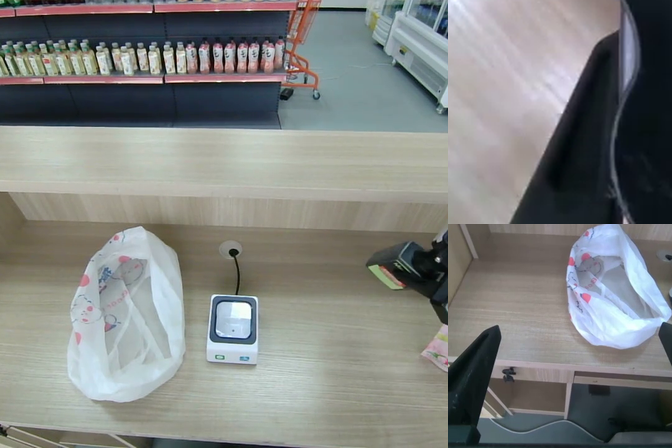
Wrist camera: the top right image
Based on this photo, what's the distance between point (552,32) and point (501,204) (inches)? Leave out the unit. 4.8
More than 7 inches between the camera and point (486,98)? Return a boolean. True
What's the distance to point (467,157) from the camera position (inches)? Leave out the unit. 12.8
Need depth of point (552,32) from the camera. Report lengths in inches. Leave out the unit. 13.5
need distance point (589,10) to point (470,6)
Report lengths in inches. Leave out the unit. 3.3
